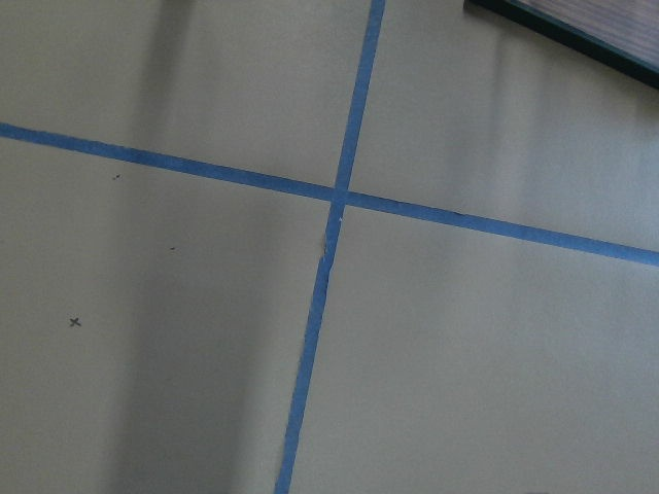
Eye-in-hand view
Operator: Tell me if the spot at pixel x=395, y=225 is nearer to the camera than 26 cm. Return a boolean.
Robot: false
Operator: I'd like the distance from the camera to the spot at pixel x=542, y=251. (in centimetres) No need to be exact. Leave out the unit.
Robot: 35
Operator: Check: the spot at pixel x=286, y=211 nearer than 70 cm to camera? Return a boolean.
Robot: true
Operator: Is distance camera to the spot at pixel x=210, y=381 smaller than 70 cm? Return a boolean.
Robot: true
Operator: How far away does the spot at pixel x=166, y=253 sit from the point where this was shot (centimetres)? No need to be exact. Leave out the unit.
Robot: 34
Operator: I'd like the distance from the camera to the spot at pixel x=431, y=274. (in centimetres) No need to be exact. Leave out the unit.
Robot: 35
